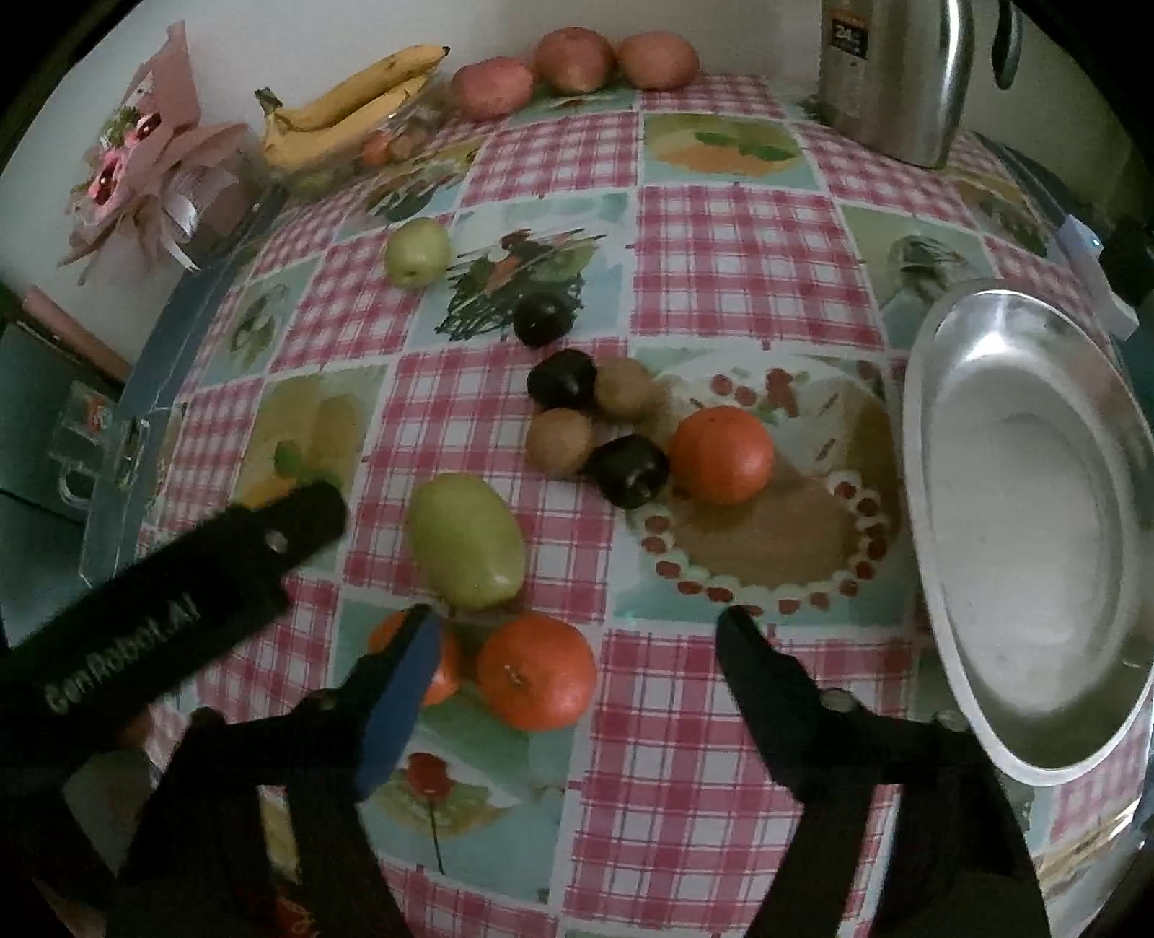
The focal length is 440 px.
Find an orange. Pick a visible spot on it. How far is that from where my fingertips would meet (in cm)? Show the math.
Where the fingertips would meet: pixel (578, 617), depth ≈ 12.9 cm
Orange: pixel (719, 451), depth ≈ 13.9 cm
Forward = object depth - fingertip depth = 13.9 - 12.9 = 1.0 cm
Right of the fingertips ≈ 4.6 cm
Down from the fingertips ≈ -5.1 cm
Straight-line distance = √(forward² + right² + down²) = √(1.0² + 4.6² + (-5.1)²) = 6.9 cm
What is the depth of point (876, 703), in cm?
12.4
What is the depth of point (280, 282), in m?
0.29
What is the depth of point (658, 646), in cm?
15.1
